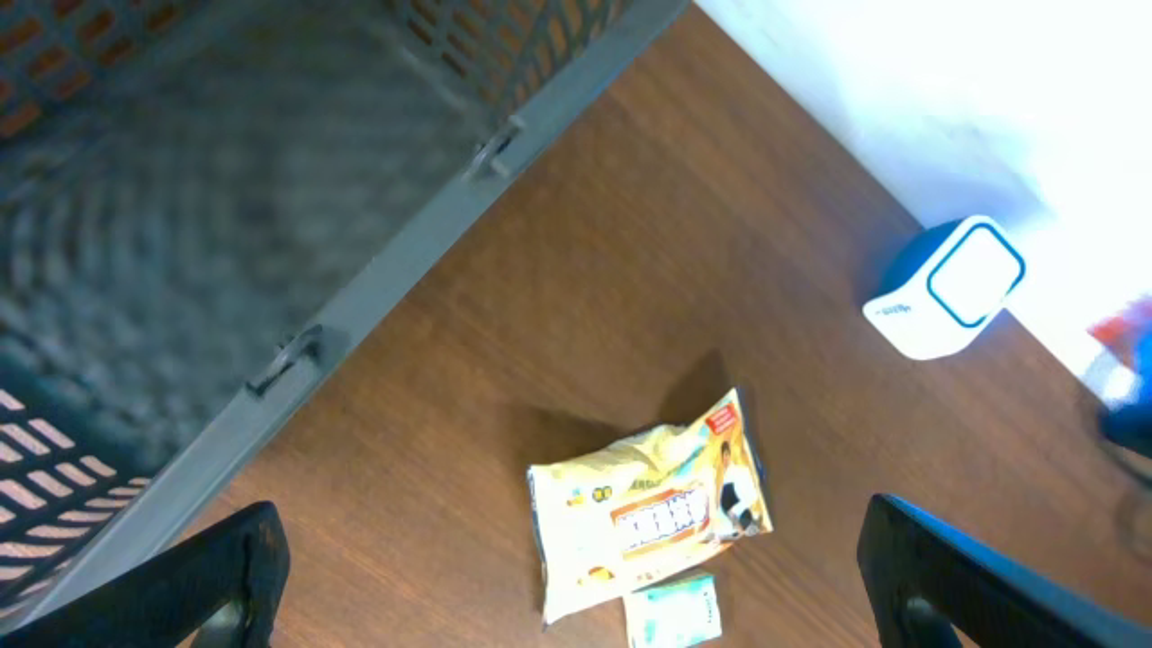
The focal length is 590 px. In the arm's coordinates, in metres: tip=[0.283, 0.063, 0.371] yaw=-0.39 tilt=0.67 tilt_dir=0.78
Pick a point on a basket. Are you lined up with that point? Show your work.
Basket: pixel (265, 146)
Going straight down, the gripper lands at: (429, 440)
Offset right in the image ≈ -0.130 m
Offset up in the image ≈ 0.214 m
Image right, in the arm's axes = (cos(yaw), sin(yaw)) = (cos(-0.39), sin(-0.39)) = (0.925, -0.380)
Image up, in the arm's axes = (-sin(yaw), cos(yaw)) = (0.380, 0.925)
Move = offset right * image right + offset up * image up = -0.130 * (0.925, -0.380) + 0.214 * (0.380, 0.925) = (-0.039, 0.247) m
Target = tip + move = (0.283, 0.063) + (-0.039, 0.247) = (0.244, 0.310) m
Length of the move = sqrt((-0.039)^2 + 0.247^2) = 0.250 m
Lined up (within 0.02 m)? 0.250 >= 0.02, so no
